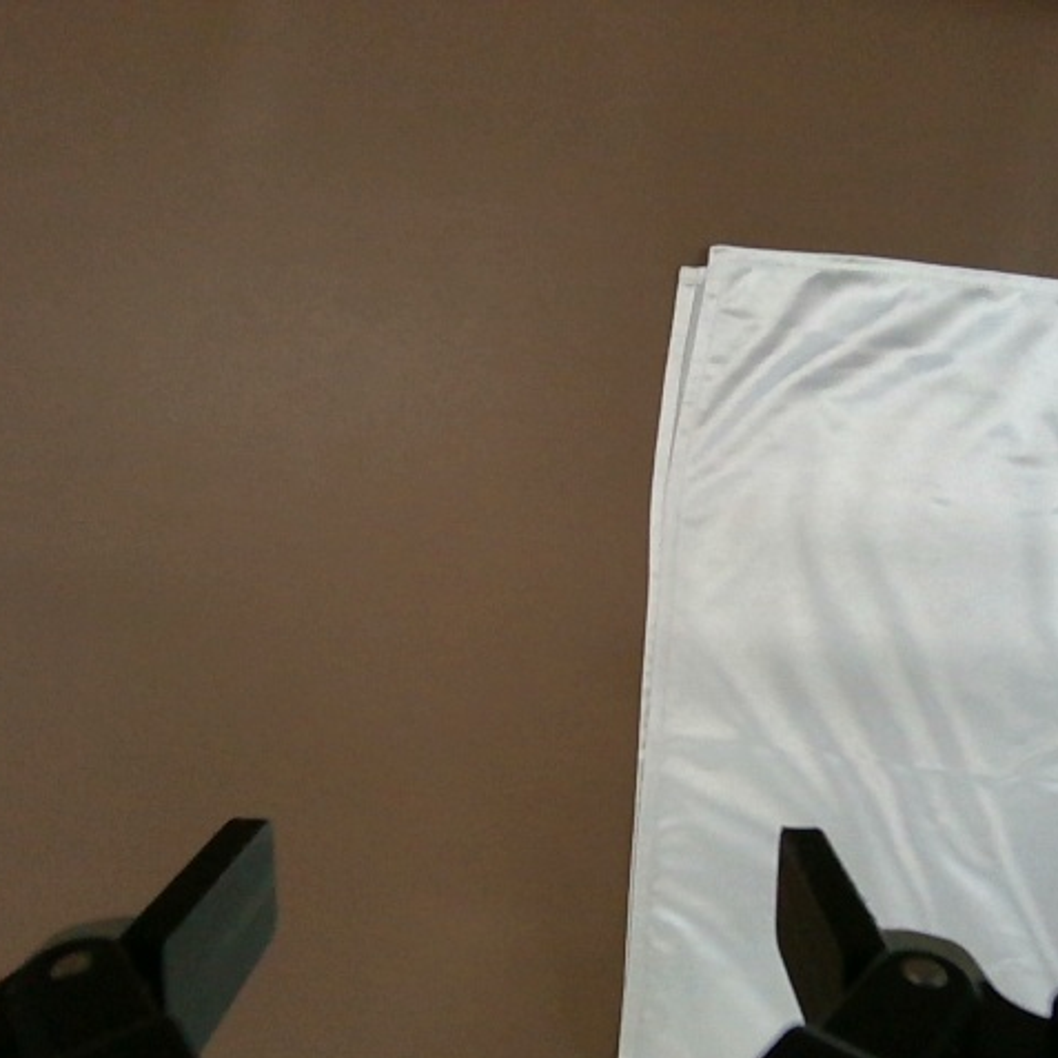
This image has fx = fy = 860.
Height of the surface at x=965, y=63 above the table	0 cm
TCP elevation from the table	44 cm
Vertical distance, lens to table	59 cm
